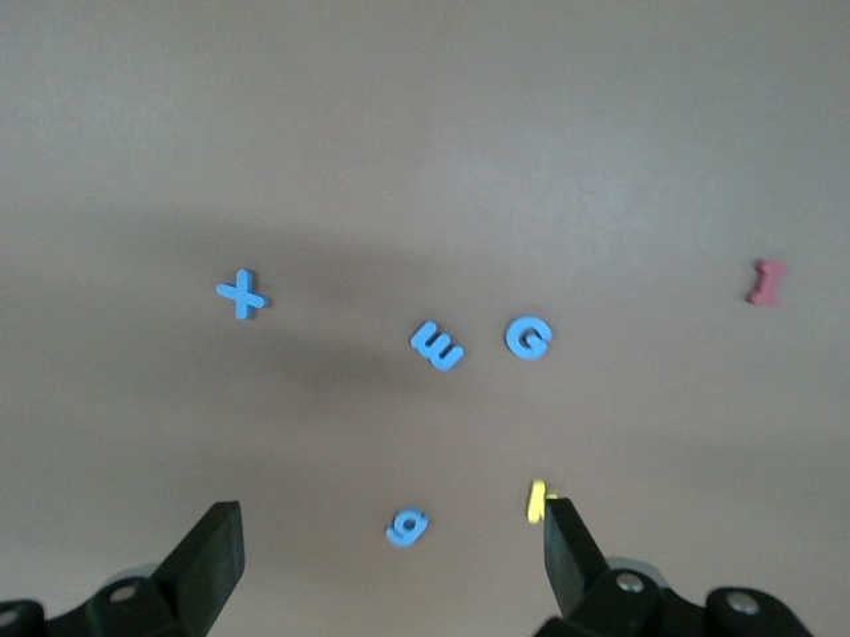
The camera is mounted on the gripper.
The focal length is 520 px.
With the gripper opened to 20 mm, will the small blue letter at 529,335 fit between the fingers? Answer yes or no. No.
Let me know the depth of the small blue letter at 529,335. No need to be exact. About 376 mm.
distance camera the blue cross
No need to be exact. About 384 mm.
